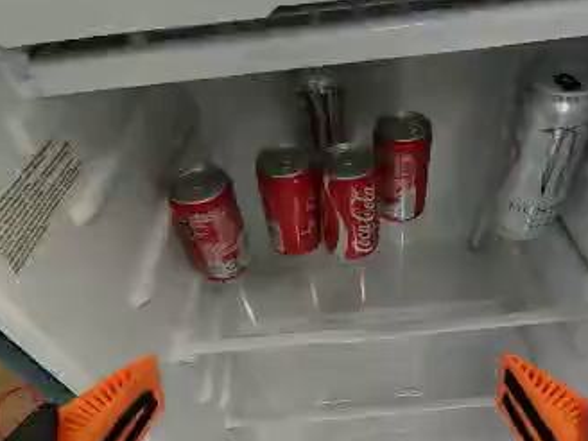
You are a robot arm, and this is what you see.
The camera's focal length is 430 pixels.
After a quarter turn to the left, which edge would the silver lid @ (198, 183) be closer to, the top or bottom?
Bottom.

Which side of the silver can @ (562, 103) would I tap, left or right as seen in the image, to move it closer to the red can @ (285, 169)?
Right.

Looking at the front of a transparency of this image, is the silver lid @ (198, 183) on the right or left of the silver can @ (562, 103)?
Left.

